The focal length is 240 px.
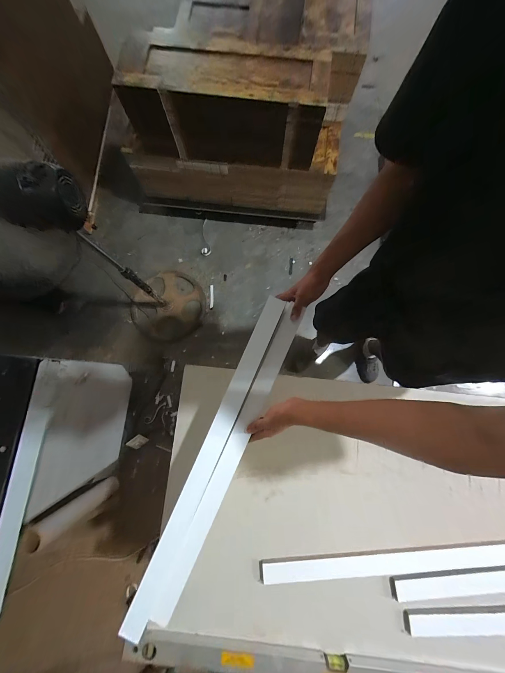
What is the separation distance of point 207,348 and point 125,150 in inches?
42.81

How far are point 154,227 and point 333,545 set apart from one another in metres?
1.77

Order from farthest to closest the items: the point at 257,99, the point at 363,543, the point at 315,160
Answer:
the point at 315,160 → the point at 257,99 → the point at 363,543

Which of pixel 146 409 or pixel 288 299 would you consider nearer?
pixel 288 299

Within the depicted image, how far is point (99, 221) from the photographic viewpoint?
1.57m

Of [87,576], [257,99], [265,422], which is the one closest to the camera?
[265,422]

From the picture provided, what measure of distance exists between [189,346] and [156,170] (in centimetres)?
94.0

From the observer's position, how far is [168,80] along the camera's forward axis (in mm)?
814

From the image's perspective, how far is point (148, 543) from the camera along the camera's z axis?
131.5cm

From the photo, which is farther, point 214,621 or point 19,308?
point 19,308

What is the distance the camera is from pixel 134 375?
143.8 cm

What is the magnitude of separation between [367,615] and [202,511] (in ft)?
1.62

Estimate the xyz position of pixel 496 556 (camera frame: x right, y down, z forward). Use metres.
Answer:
(0.597, 0.538, 0.587)

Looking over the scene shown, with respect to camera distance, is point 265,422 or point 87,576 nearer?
point 265,422

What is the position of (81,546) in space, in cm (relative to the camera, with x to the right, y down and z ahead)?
(-96.0, 117.9, 134.9)

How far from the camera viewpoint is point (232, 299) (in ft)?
5.10

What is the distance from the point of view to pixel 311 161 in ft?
3.77

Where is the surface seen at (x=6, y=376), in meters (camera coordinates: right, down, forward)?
(-0.586, 0.094, 0.572)

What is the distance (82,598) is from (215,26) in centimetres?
277.1

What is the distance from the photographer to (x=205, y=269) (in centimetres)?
162.8

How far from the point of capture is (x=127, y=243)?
5.663 ft

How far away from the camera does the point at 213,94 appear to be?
34.82 inches

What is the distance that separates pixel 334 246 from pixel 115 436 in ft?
4.07
